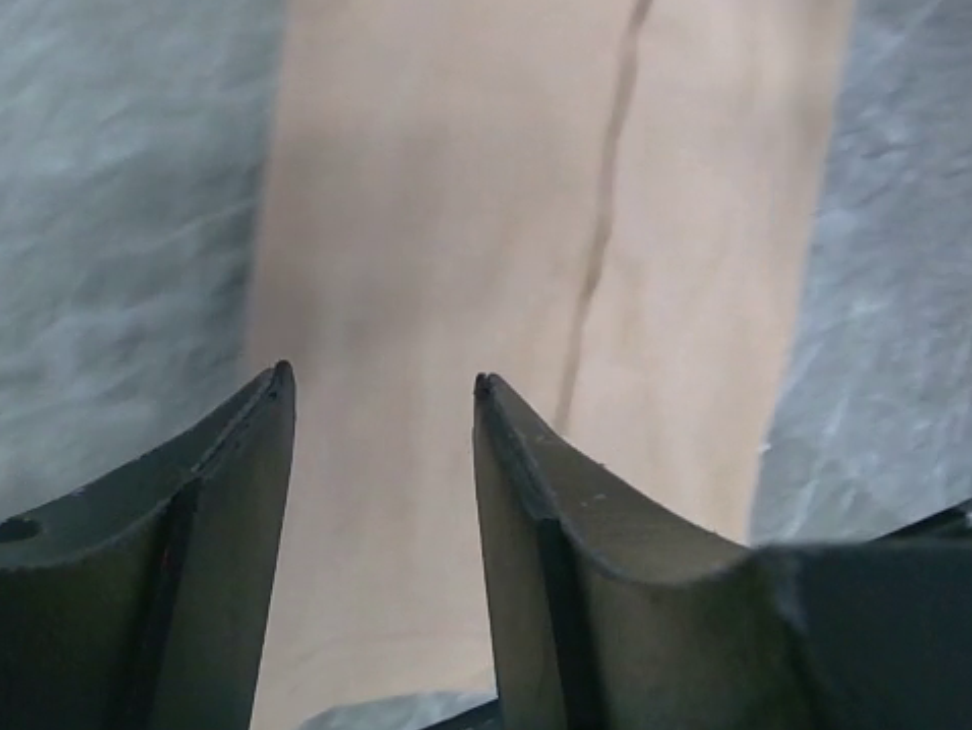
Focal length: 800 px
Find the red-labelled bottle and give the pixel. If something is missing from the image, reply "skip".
skip
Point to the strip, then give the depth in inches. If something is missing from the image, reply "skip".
(377, 391), 9.7 inches
